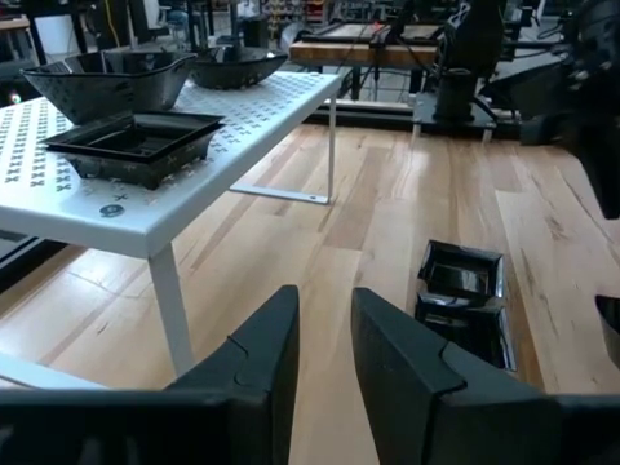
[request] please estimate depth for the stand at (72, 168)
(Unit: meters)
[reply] 0.208 m
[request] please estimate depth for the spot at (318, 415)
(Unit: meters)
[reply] 0.242 m
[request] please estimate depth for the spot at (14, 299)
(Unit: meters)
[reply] 0.331 m
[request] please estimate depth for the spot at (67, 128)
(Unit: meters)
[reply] 0.270 m
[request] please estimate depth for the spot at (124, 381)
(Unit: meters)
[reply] 0.261 m
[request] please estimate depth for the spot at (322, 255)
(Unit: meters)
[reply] 0.387 m
